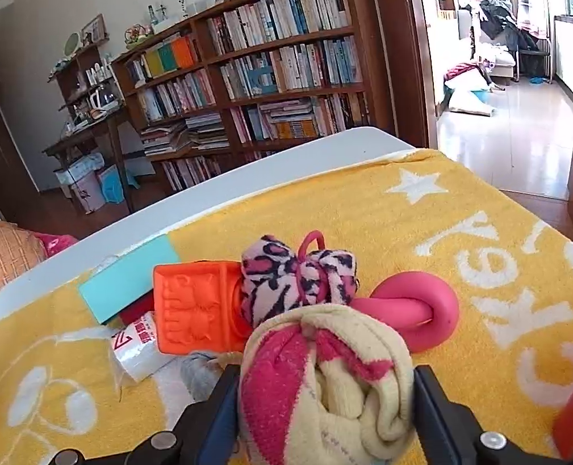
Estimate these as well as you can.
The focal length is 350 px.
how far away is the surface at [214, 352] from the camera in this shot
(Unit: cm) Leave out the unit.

17.3

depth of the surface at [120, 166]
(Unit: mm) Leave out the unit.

2151

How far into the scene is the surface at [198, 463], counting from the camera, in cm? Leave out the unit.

6.5

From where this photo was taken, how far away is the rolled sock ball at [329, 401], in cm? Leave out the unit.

9.2

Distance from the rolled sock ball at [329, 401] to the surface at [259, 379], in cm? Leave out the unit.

2.2

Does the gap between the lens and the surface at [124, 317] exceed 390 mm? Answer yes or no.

no

